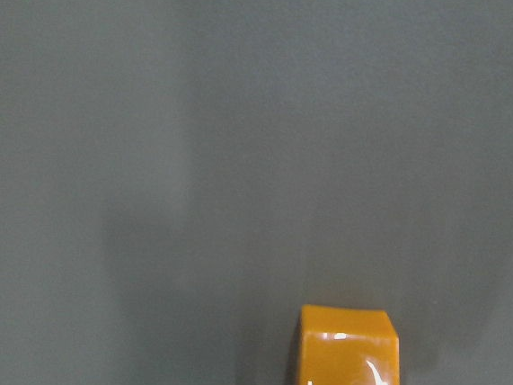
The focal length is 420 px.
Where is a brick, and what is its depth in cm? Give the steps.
Pixel: (349, 366)
Endpoints: (298, 361), (399, 368)
Apparent size = sqrt((399 - 298)^2 + (368 - 361)^2) = 101 px
True size: about 3.2 cm
Distance from the camera = focal length * true size / apparent size = 420 * 3.2 / 101 = 13.3 cm
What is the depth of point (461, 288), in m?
0.15
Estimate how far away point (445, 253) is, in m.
0.15
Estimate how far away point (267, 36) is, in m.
0.14
